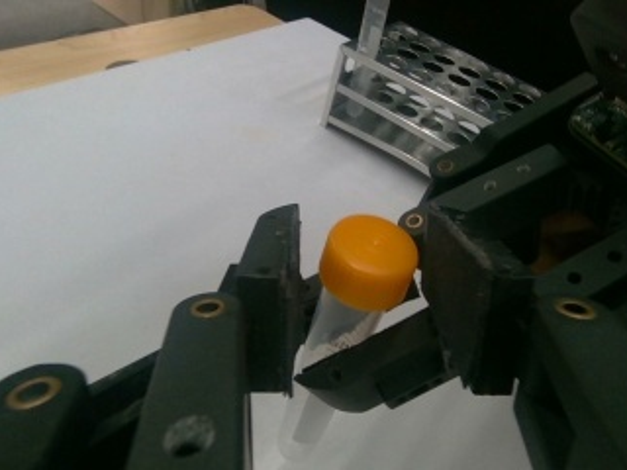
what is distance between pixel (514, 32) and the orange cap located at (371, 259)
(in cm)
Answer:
99.9 cm
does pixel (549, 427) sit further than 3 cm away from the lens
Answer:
Yes
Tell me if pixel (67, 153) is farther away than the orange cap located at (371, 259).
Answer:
Yes
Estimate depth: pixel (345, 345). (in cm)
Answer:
10.9 cm
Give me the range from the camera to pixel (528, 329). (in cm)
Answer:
7.2 cm
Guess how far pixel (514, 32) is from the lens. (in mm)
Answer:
890 mm
